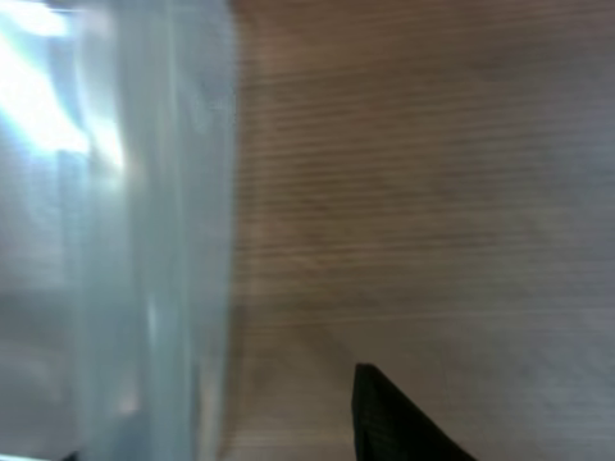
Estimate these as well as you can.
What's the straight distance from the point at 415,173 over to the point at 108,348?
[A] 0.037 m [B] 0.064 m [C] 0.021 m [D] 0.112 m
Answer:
D
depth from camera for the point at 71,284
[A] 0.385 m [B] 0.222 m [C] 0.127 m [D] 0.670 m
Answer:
C
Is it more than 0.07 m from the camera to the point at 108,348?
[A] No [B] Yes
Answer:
B
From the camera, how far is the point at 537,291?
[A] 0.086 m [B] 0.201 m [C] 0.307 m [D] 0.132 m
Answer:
D
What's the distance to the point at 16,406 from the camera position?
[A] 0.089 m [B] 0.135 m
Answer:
B
